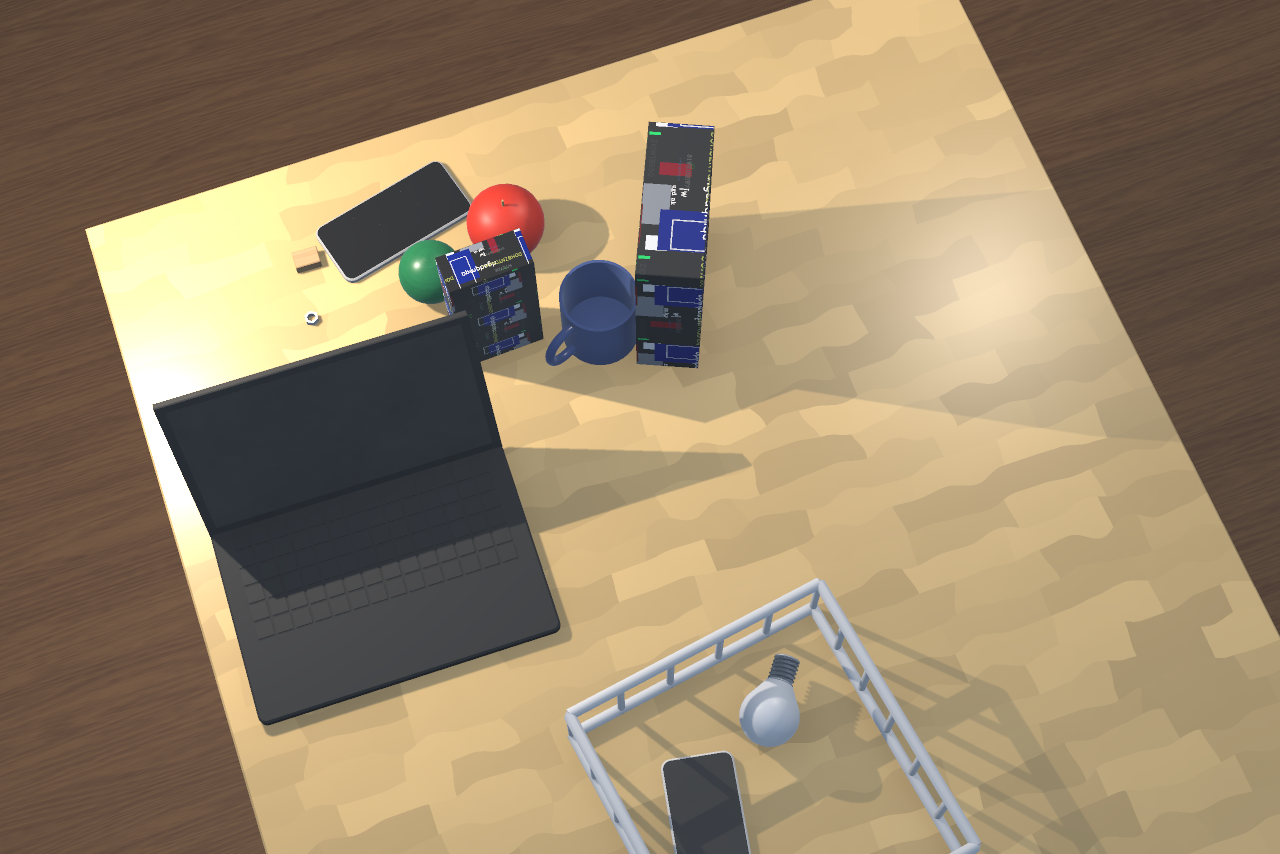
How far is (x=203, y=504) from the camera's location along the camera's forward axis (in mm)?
1889

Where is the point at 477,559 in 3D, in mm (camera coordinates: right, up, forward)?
(-160, -131, 1910)

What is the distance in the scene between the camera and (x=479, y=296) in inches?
73.55

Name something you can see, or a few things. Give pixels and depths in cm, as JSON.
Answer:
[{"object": "bulb", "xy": [772, 705], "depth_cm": 180.9}, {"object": "phone", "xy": [393, 221], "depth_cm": 205.5}]

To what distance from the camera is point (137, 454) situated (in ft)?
9.277

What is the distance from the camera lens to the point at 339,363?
181.5 centimetres

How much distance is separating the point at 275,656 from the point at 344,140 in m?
1.330

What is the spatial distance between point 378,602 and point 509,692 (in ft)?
0.513

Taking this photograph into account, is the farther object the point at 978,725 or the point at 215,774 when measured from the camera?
the point at 215,774

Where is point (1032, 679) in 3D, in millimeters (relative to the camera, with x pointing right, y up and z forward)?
(380, -244, 1875)

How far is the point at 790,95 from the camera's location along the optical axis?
212.0 centimetres

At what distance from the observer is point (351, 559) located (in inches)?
75.23

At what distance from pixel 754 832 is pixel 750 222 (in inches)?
25.39

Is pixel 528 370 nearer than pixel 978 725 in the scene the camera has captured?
No

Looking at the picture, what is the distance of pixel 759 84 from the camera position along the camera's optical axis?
212.5 centimetres

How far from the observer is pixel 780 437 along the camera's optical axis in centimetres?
197.0

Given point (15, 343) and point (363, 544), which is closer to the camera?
point (363, 544)

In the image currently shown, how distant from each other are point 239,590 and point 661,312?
1.624ft
